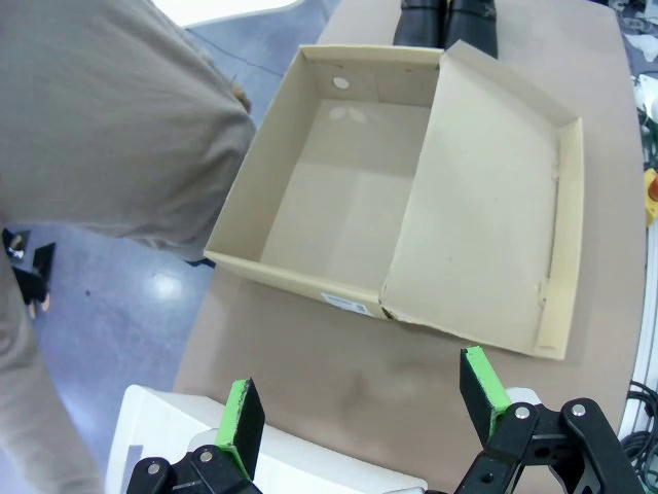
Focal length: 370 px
point-to-point distance the shoes at column 447, row 20–the box at column 339, row 205: 36.4 cm
measured distance point column 621, row 312 to point column 584, row 32: 52.5 cm
foreground pick, point column 411, row 293 vs point column 586, row 58: Point column 411, row 293
depth at the box at column 339, row 205: 52.3 cm
Distance (point column 592, row 18, point column 412, row 131): 50.0 cm
the shoes at column 447, row 20 camera depth: 51.2 cm
point column 584, row 32 range from camera: 50.2 cm
point column 592, row 18 camera depth: 50.7 cm
